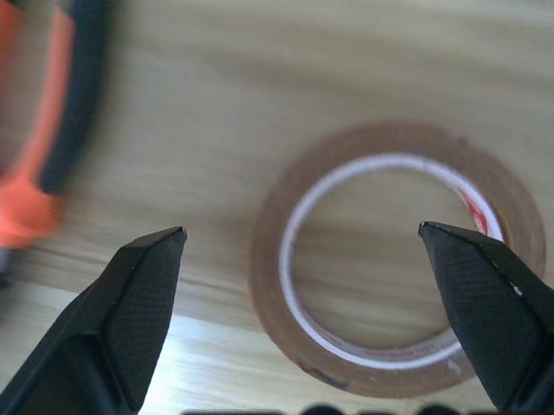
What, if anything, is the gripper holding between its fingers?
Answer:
Nothing, it is open
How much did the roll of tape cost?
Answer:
Can't tell from the photo
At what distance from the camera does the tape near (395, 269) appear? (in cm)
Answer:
13.2
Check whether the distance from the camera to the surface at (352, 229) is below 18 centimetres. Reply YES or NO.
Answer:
YES
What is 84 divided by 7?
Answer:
12
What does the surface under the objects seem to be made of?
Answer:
Wood or a wood-look material
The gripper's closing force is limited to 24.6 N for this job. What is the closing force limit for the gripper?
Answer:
The closing force limit is 24.6 N.
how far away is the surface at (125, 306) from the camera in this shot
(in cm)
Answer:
6.6
